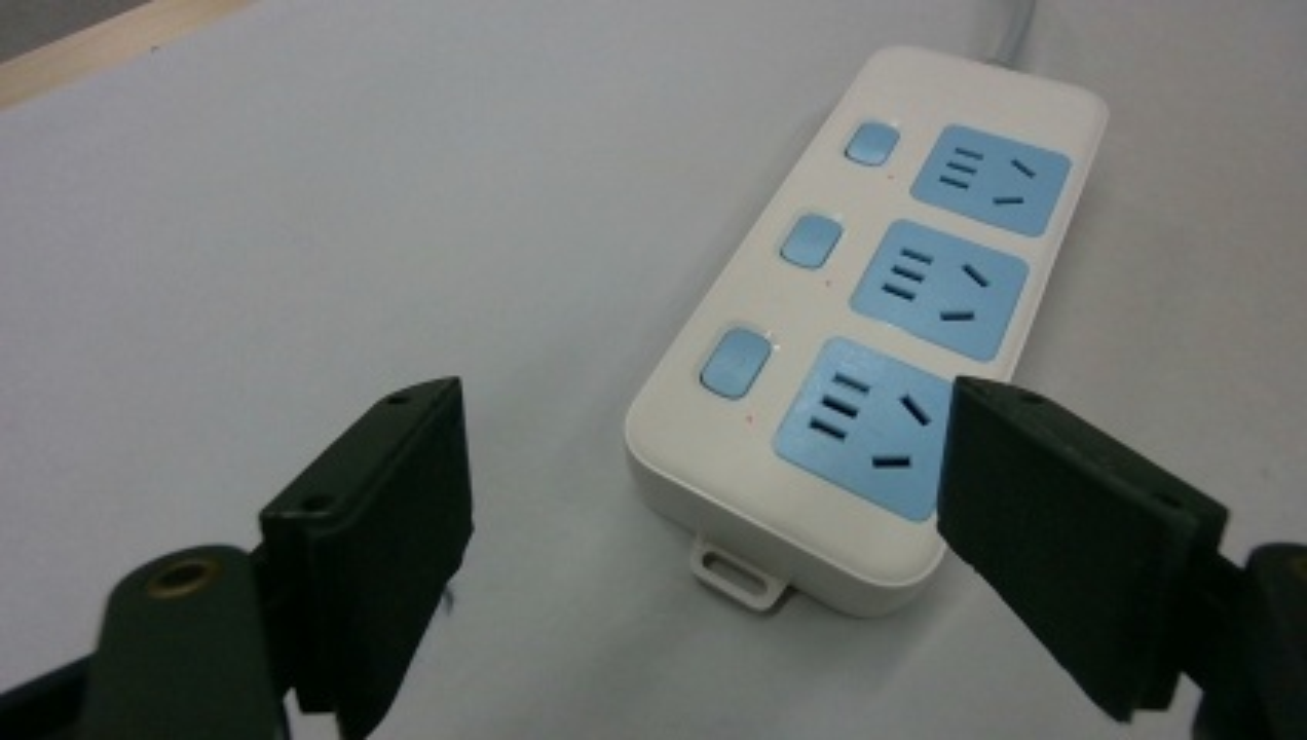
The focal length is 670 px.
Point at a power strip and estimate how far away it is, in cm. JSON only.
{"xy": [873, 297], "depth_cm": 16.3}
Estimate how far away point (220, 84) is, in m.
0.285
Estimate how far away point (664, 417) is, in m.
0.149
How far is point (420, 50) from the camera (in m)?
0.287
